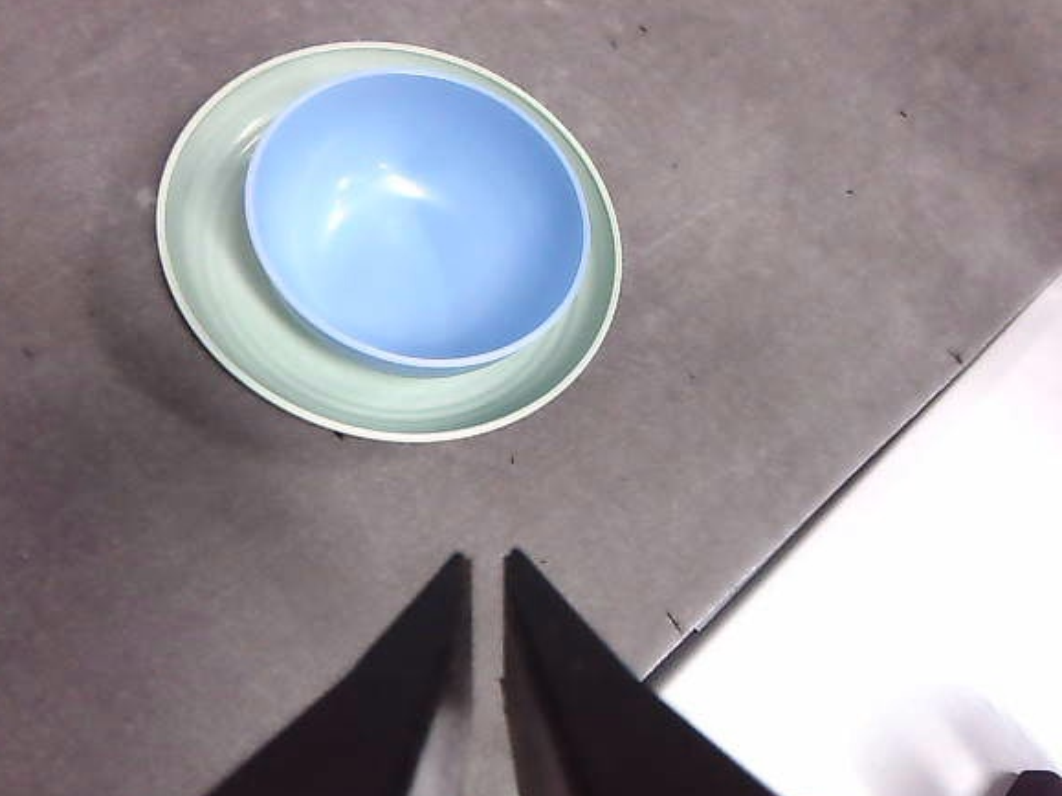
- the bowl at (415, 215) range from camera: 388 mm
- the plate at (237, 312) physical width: 202 mm
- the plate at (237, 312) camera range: 348 mm
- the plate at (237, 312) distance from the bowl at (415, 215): 94 mm
